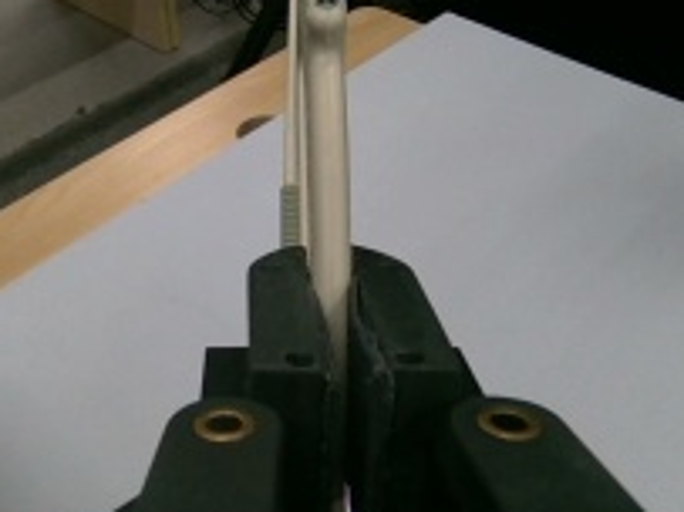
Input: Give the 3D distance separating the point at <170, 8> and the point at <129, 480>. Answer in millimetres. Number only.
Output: 1578
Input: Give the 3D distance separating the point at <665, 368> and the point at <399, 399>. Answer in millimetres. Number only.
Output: 426
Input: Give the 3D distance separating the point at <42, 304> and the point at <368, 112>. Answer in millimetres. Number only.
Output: 318
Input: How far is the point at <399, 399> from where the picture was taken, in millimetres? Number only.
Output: 77
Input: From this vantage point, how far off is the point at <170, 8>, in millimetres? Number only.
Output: 1752
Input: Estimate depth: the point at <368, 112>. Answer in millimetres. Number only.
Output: 636
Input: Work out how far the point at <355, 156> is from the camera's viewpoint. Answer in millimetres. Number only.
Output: 591
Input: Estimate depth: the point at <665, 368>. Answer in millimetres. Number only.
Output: 457
